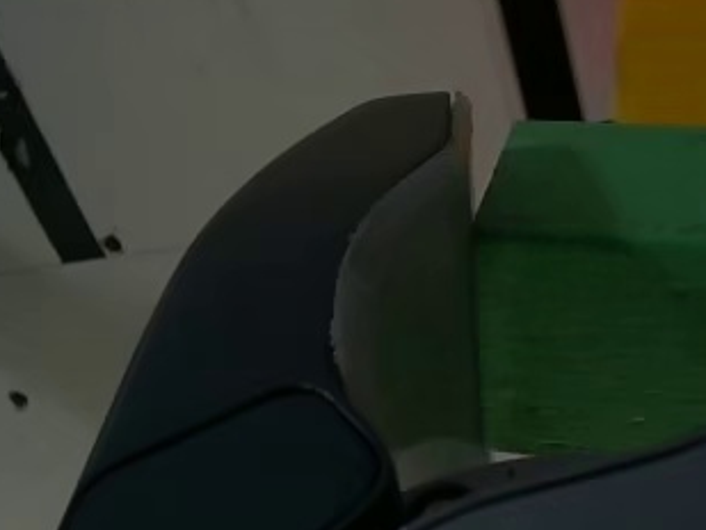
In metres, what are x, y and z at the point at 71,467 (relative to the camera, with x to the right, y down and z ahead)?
(-0.123, 0.089, 0.426)

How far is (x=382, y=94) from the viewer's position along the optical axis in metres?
0.282

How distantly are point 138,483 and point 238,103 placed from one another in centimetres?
24.0

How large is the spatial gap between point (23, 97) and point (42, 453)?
0.178 metres

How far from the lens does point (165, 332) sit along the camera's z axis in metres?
0.082

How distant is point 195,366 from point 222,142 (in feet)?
0.781

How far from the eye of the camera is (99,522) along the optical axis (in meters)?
0.070

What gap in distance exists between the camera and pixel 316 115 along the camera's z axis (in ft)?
0.962

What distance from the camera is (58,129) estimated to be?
325 millimetres

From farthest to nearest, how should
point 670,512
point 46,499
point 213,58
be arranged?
point 46,499, point 213,58, point 670,512

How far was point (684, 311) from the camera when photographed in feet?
0.337

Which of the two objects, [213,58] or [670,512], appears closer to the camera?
[670,512]

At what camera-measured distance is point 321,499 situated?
0.067 m

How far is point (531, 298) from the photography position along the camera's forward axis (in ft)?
0.353

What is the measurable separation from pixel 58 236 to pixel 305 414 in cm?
30.1

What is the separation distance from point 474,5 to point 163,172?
0.128 meters

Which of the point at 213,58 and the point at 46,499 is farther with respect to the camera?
the point at 46,499

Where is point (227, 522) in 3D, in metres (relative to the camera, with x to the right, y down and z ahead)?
(-0.009, 0.018, 0.067)

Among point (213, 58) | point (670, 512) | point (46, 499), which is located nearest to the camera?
point (670, 512)

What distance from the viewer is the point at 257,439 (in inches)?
2.83

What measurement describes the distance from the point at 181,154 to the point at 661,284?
0.781 ft

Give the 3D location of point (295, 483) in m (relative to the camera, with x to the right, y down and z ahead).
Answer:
(-0.004, 0.016, 0.068)
